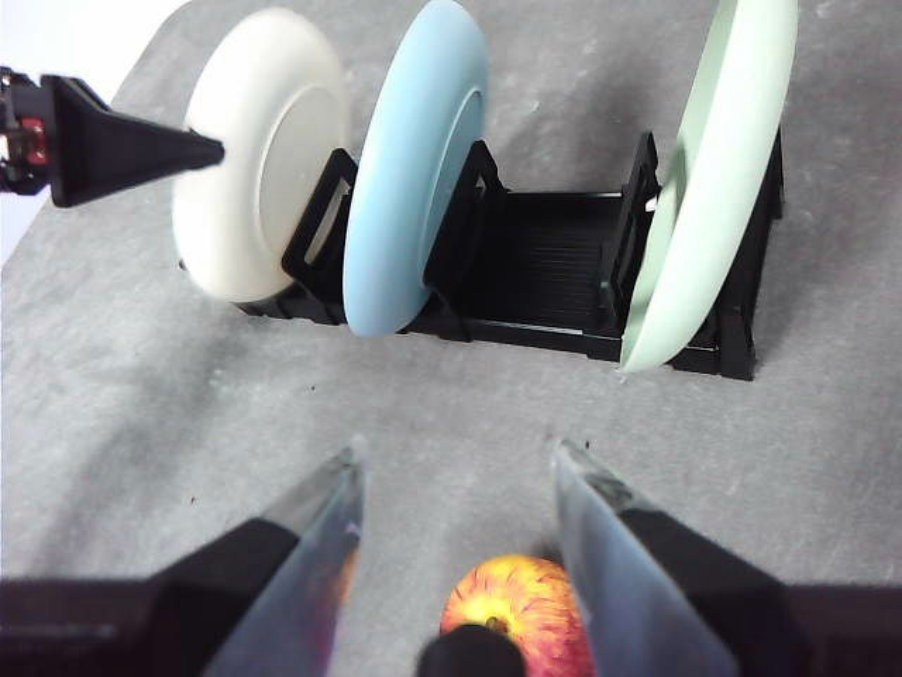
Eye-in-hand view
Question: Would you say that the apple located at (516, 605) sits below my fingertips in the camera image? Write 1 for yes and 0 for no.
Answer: 1.

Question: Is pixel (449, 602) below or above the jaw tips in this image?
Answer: Below.

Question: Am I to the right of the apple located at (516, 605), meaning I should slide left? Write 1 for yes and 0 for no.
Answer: 0

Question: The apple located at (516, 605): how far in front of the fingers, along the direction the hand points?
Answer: Approximately 10.3 centimeters.

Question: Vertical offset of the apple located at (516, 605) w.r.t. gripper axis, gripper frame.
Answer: Down 13.9 centimeters.

